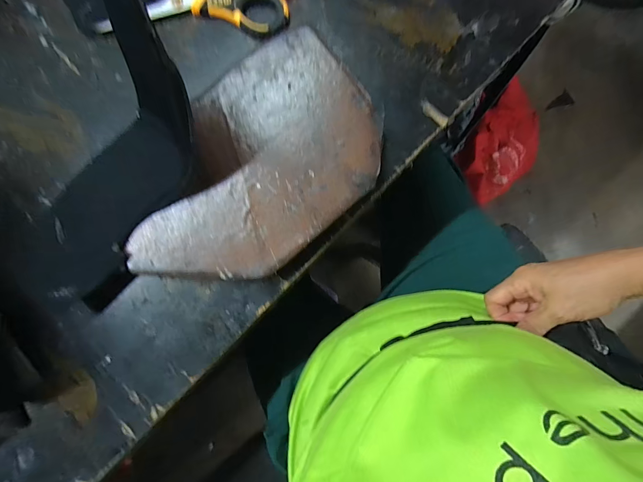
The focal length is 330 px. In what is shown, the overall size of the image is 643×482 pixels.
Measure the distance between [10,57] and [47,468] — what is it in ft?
1.362

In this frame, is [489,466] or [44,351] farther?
[44,351]

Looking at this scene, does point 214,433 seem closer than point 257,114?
No

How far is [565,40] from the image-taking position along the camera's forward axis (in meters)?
1.001

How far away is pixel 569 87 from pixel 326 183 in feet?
3.858

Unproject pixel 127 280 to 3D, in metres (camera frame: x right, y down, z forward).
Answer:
(-0.187, 0.038, 0.313)

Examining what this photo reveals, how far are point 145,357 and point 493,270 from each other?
0.414m

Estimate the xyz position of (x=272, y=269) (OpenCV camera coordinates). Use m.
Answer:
(-0.044, 0.026, 0.297)

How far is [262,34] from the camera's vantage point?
31.8 centimetres

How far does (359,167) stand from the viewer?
29.7 cm

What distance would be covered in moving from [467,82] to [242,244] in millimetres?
265

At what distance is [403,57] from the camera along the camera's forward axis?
32.0 centimetres

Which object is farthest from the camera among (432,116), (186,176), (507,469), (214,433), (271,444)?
(214,433)

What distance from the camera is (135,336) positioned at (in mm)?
321

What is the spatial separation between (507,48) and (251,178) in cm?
27.6

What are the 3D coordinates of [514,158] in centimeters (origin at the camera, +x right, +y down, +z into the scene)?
(49.6, -21.0, 83.6)

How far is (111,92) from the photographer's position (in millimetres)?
330

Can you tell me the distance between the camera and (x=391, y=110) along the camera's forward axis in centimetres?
31.7

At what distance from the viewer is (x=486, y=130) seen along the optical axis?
2.672 feet

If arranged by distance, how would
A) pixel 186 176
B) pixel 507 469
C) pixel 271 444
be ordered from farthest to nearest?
pixel 271 444
pixel 186 176
pixel 507 469

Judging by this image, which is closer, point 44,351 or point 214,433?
point 44,351

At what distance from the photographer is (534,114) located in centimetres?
88.1

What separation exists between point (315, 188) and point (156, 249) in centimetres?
15.8
